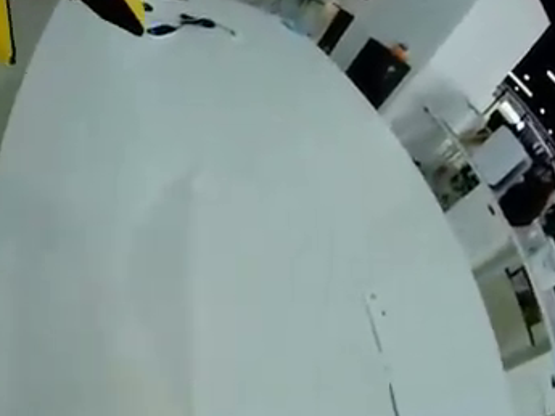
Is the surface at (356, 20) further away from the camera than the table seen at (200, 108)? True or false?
true
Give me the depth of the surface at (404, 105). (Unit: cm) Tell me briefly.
About 275.6 cm from the camera.
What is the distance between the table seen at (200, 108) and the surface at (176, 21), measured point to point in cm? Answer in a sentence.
That's roughly 54.2 cm.
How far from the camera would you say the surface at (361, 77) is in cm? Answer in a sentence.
Its depth is about 274.5 cm.
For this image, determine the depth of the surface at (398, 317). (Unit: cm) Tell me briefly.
Approximately 59.4 cm.
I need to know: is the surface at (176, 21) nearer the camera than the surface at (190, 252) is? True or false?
false
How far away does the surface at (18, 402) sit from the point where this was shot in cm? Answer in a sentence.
I'd estimate 20.8 cm.
